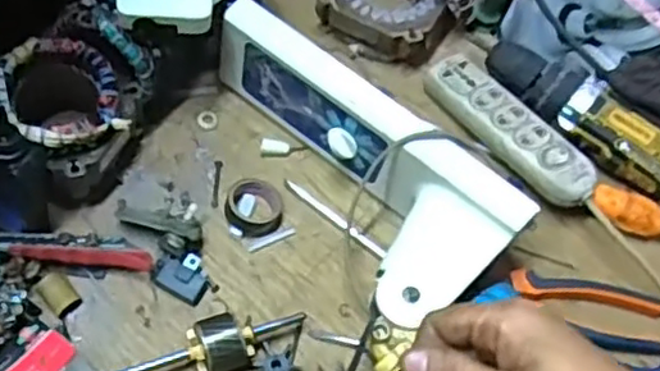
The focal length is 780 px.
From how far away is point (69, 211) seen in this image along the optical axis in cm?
62.8

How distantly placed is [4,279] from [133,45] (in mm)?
210

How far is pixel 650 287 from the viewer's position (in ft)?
2.240

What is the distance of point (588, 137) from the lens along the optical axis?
71.7 cm

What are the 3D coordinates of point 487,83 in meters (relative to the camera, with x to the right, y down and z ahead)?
(0.136, -0.088, 0.727)

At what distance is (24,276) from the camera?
0.582 metres

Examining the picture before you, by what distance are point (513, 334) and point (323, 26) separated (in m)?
0.472

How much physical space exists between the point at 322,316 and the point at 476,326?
0.282 m

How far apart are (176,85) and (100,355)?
26.4 centimetres

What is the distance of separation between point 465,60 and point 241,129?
0.211 m

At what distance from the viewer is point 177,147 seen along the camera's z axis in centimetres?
68.1

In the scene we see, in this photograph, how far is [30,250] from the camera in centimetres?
57.2

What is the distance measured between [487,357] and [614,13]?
604 millimetres

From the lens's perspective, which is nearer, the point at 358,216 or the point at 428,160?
the point at 428,160

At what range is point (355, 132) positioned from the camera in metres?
0.640

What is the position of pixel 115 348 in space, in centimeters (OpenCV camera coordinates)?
(-16.8, 12.8, 58.6)

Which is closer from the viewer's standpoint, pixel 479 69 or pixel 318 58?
pixel 318 58

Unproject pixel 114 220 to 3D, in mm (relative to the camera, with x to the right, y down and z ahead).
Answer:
(-181, 29, 635)

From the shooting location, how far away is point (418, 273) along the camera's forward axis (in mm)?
589

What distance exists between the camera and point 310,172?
0.690m
